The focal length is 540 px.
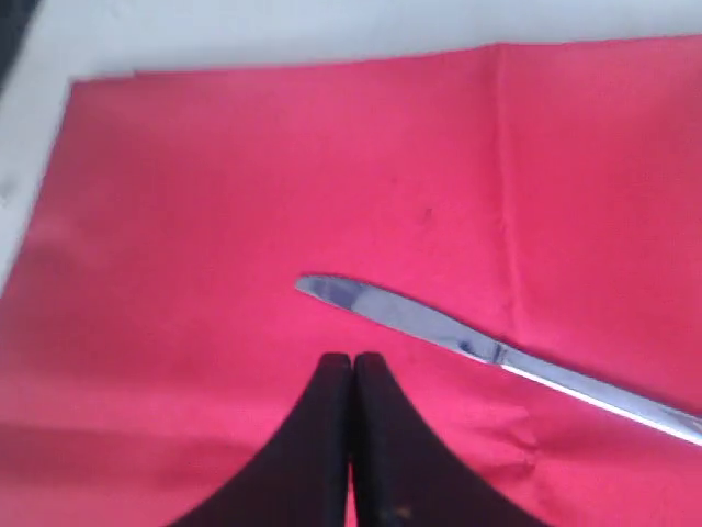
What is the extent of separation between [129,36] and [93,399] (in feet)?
0.786

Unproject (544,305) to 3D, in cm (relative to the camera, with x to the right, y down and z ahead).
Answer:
(8.9, 2.9, 24.8)

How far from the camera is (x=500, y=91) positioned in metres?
0.306

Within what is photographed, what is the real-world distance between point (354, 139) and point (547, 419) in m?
0.173

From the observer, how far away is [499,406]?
231 millimetres

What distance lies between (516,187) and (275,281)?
13.2 centimetres

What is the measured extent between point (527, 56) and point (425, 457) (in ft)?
0.944

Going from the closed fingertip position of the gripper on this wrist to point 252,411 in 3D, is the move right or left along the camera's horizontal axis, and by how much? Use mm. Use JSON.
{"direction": "left", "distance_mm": 45}

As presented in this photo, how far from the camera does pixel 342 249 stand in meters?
0.275

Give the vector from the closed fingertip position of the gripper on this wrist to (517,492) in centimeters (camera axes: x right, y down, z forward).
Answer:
(6.5, 6.5, 9.6)

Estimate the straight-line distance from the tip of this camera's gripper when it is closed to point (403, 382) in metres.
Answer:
0.125

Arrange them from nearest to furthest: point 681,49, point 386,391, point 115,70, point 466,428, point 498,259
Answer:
point 386,391
point 466,428
point 498,259
point 681,49
point 115,70

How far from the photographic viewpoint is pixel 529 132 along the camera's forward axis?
29.2 cm

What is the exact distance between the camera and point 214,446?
0.782 feet

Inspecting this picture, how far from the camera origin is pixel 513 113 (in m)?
0.298

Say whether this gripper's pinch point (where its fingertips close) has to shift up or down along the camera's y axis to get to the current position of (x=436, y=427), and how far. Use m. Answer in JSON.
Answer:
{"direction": "down", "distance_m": 0.045}

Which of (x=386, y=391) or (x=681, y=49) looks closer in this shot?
(x=386, y=391)

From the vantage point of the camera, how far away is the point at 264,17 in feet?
1.180

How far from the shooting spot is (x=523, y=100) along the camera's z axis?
0.301 meters

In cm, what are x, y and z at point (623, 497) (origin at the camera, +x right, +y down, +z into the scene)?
(10.6, 9.8, 21.0)

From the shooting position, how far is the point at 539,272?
10.06 inches

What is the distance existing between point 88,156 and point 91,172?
1.3cm

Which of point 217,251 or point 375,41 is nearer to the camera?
point 217,251

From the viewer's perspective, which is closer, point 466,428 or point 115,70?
point 466,428

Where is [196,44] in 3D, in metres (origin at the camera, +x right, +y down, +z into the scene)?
(-0.099, -0.129, 0.356)

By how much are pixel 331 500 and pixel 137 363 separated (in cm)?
22.0

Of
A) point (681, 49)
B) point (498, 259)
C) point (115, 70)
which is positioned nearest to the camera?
point (498, 259)
